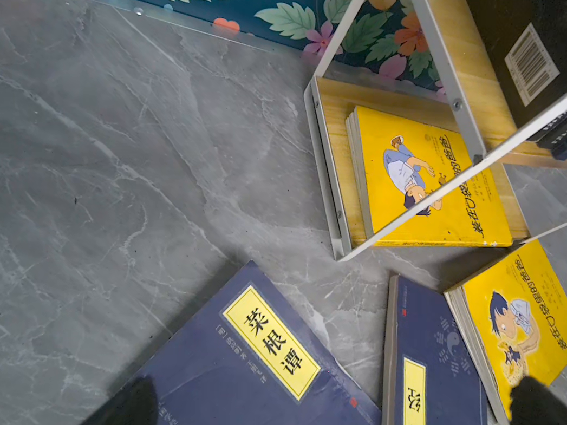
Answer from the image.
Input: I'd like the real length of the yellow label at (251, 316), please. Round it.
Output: 9 centimetres.
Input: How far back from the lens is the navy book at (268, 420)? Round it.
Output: Estimated at 28 centimetres.
